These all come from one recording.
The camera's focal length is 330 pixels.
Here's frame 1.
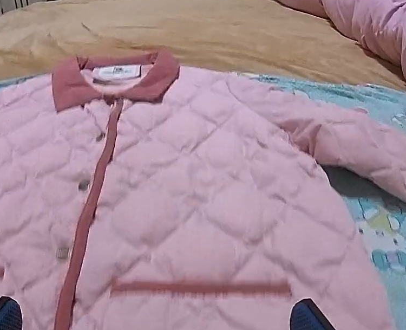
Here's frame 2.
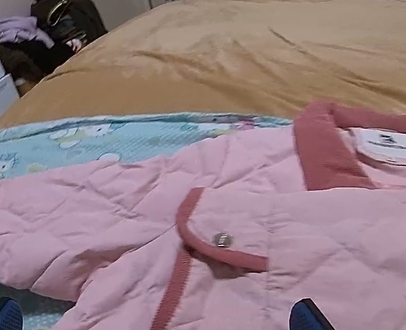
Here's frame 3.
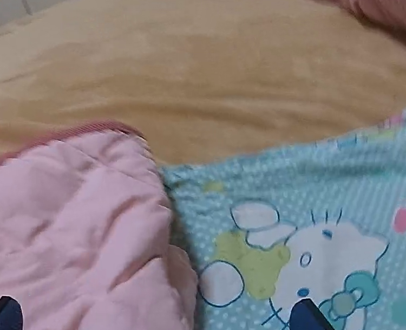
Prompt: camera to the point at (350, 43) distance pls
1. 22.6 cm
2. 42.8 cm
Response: 2. 42.8 cm

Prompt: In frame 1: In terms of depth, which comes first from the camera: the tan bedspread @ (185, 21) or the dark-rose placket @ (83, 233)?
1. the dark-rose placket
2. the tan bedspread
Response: 1. the dark-rose placket

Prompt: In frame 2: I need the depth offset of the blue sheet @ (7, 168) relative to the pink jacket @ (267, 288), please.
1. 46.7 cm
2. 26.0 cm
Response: 2. 26.0 cm

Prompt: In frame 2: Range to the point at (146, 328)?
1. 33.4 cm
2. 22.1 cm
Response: 2. 22.1 cm

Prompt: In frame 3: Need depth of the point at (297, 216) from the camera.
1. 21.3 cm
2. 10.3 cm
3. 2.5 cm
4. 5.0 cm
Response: 1. 21.3 cm

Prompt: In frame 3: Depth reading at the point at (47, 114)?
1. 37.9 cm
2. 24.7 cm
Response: 1. 37.9 cm

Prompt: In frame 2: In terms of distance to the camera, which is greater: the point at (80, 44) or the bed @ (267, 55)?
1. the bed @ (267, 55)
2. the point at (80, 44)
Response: 2. the point at (80, 44)

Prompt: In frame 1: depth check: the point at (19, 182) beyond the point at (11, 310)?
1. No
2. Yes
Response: 2. Yes

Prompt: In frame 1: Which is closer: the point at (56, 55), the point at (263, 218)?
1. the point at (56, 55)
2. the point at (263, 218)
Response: 2. the point at (263, 218)

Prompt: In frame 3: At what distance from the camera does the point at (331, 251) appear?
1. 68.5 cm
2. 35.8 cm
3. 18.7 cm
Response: 3. 18.7 cm

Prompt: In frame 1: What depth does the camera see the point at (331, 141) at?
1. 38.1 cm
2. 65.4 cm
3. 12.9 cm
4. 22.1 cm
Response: 1. 38.1 cm

